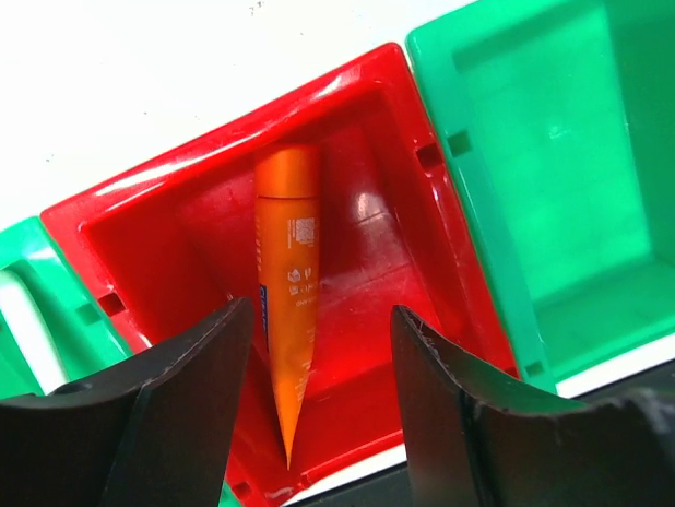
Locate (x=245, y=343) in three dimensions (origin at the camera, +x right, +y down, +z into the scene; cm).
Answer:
(-3.0, 2.9, 13.7)

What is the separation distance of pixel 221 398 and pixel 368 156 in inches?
5.28

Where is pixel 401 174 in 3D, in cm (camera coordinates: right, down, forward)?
(2.4, -3.0, 16.2)

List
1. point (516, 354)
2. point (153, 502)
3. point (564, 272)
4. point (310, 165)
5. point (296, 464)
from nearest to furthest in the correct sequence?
point (153, 502), point (516, 354), point (310, 165), point (296, 464), point (564, 272)

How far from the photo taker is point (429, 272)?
19.9 centimetres

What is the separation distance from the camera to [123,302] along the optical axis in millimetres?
137

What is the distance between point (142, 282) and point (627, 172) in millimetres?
233

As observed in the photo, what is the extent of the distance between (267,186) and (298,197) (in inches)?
0.55

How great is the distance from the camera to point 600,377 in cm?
26.1

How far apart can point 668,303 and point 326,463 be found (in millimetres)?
179

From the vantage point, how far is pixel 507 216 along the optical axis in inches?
8.71

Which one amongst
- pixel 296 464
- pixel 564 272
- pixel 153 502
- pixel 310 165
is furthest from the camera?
pixel 564 272

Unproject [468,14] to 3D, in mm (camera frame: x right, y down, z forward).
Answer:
(37, -67, 122)

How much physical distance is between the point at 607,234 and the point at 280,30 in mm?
195

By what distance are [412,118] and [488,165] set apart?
0.328ft

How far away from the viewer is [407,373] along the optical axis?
110 millimetres

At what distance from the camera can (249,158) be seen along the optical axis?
0.199 meters

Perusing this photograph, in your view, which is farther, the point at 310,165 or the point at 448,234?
the point at 310,165

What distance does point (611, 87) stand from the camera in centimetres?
20.6

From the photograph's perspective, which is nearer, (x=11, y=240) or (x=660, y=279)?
(x=11, y=240)

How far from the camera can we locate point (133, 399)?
6.6 cm

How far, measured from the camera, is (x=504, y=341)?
6.09 inches

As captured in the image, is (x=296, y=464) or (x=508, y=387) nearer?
(x=508, y=387)
